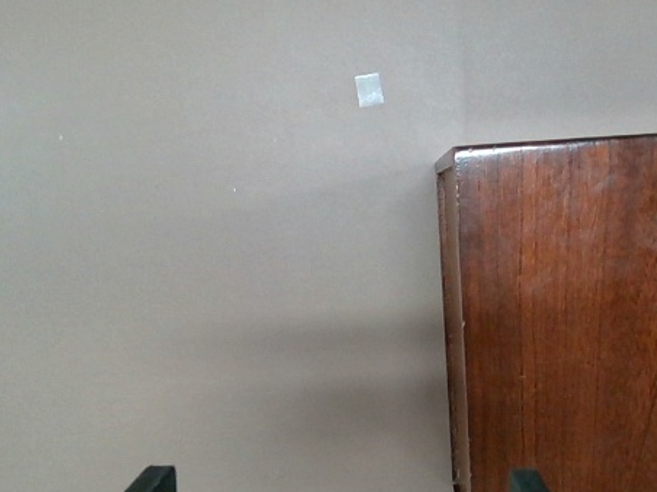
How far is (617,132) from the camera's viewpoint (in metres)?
0.528

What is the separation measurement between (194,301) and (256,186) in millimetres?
136

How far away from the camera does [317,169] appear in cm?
56.7

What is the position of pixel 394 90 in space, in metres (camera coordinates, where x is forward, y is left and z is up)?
(0.550, -0.065, 0.151)

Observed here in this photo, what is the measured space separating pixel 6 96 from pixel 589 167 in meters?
0.558

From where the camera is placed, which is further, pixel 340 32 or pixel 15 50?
pixel 15 50

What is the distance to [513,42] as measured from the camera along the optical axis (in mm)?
532

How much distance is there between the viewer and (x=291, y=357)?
58.8 centimetres

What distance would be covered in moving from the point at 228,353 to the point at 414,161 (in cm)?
27.5

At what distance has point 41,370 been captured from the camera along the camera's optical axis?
2.044 ft

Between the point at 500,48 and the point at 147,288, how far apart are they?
1.402 ft

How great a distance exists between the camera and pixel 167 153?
584 mm

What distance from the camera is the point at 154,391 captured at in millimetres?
610

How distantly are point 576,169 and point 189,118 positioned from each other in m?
0.384

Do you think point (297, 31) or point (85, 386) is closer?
point (297, 31)

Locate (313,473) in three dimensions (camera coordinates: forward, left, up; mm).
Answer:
(597, 16, -245)

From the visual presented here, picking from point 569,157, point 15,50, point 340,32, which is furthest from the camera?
point 15,50

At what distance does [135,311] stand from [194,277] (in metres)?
0.073

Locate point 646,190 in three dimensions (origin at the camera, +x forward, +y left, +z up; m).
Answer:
(0.333, -0.196, 0.034)

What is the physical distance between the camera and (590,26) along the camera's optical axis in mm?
522

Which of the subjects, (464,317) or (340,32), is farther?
(340,32)

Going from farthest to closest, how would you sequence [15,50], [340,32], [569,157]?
[15,50] → [340,32] → [569,157]

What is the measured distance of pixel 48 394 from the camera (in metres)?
0.625
